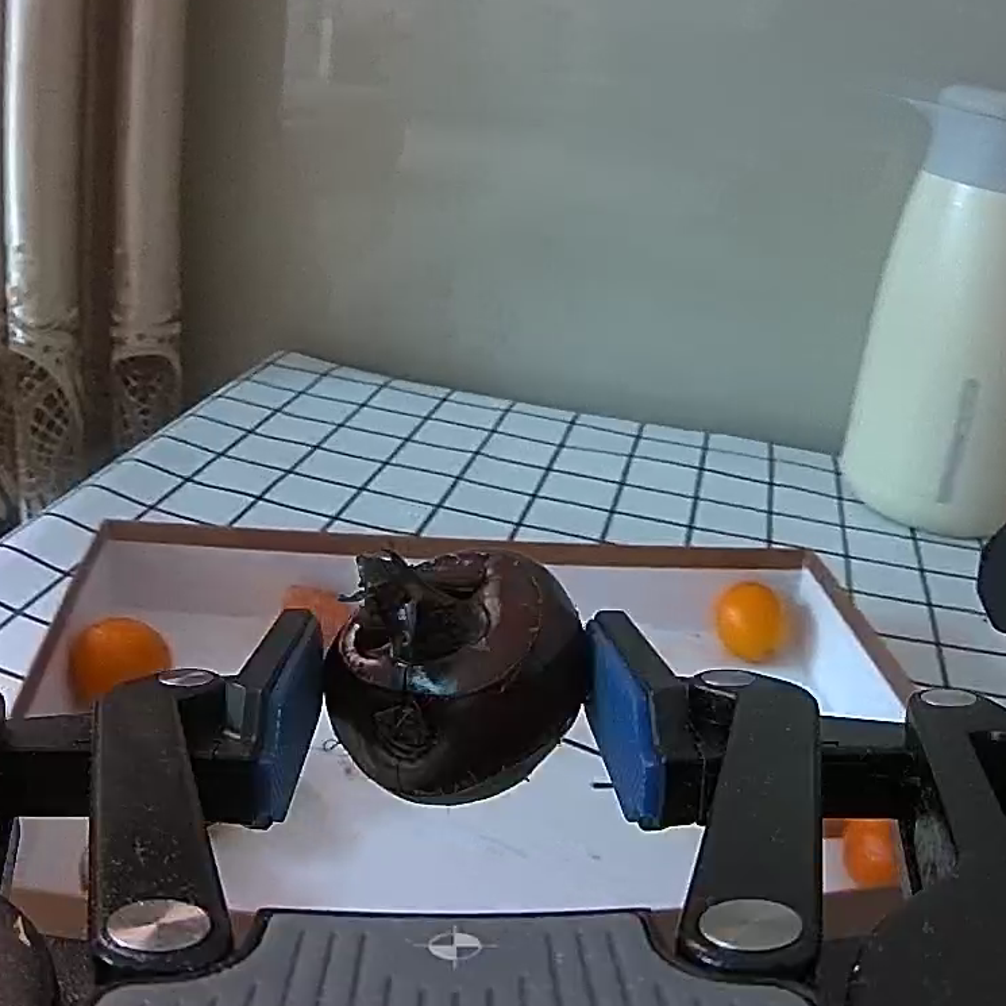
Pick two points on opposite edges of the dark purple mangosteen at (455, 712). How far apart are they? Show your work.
Physical span ≈ 3.7 cm
Opposite edges: (454, 805), (457, 554)
Span in the image = √((457 - 454)² + (805 - 554)²) = 251 px
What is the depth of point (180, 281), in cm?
75.9
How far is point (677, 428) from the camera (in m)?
0.70
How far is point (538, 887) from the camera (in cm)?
30.7
